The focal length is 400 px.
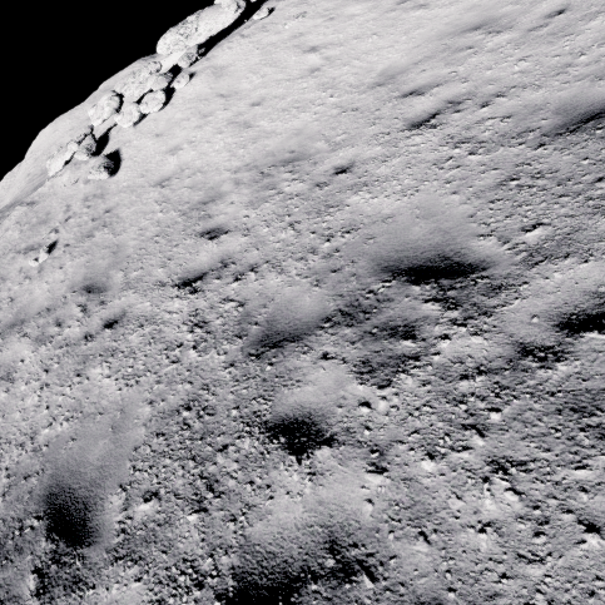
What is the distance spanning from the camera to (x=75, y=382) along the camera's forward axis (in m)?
5.52

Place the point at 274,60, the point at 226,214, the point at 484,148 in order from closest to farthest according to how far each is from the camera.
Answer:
the point at 484,148 → the point at 226,214 → the point at 274,60

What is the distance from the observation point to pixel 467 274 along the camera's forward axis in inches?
139

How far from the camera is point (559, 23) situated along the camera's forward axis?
18.3 ft

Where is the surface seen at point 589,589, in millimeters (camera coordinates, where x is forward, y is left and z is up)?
(1910, -1354, -1345)

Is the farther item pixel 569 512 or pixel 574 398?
pixel 574 398

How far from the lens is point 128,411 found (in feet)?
15.3

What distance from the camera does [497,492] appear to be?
2352mm

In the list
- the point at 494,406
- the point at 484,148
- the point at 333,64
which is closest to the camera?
the point at 494,406

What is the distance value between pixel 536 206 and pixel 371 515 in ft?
10.00

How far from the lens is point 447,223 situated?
4135 mm

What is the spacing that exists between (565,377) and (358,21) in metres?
9.74

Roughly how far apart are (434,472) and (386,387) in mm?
755

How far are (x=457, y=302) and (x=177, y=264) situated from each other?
14.7ft

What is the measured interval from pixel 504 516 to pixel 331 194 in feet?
14.6

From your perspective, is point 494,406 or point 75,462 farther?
point 75,462

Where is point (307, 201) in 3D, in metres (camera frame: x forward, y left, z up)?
(5.90, -0.08, 1.53)

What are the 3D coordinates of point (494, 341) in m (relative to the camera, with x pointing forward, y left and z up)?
(2.99, -1.45, -0.29)

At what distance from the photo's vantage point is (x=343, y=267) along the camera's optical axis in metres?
4.58

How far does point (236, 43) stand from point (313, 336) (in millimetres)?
11149

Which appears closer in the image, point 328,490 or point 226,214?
point 328,490

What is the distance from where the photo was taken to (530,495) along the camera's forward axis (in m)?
2.26

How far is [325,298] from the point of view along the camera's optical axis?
14.3 ft
